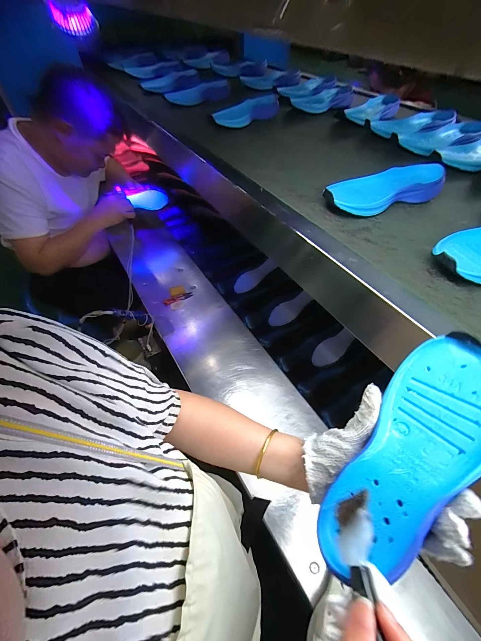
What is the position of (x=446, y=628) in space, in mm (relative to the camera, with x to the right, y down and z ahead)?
(352, 528, 456)

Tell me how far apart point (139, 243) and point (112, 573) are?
1119 mm

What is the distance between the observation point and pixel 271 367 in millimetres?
765

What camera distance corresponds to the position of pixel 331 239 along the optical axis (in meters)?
0.415

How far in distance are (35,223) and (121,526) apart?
98.8 cm

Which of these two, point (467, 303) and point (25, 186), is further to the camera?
point (25, 186)

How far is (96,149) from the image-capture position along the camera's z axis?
83.8cm

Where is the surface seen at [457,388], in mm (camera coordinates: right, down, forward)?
(203, 64, 249)

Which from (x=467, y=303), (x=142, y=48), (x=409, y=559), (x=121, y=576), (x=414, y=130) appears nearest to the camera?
(x=121, y=576)

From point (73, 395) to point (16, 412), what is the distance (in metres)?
0.035

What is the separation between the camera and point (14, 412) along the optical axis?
0.532 ft

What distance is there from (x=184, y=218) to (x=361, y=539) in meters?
1.316

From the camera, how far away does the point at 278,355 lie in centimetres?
85.1

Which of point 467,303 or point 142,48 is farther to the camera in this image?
point 142,48

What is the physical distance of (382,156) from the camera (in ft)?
2.132

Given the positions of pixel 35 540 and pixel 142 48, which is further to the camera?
pixel 142 48

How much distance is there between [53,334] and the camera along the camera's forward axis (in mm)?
201

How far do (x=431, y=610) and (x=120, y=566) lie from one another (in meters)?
0.622

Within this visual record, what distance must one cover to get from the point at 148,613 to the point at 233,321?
2.419 feet

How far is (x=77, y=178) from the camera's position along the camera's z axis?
0.945 m

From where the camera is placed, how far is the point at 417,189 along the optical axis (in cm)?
47.2

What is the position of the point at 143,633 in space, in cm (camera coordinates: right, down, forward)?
(-5.8, 18.8, 16.0)

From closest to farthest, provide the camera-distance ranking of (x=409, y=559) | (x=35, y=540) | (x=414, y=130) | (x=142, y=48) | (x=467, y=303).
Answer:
(x=35, y=540) → (x=409, y=559) → (x=467, y=303) → (x=414, y=130) → (x=142, y=48)
